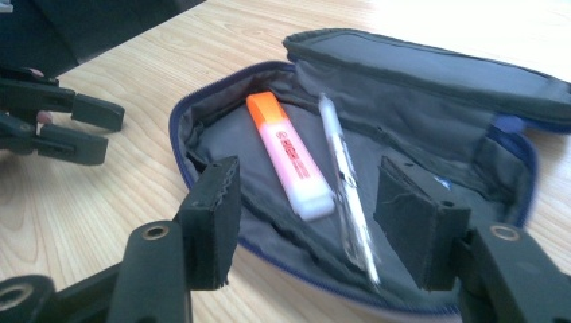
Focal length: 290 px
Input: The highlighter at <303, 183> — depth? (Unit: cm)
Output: Around 17.4 centimetres
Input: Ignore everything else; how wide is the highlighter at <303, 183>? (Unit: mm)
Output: Around 24 millimetres
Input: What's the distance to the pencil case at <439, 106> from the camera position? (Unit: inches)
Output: Around 7.2 inches
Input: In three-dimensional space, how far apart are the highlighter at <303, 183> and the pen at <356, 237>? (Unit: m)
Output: Around 0.042 metres
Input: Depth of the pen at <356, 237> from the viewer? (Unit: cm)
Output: Around 15.7 centimetres
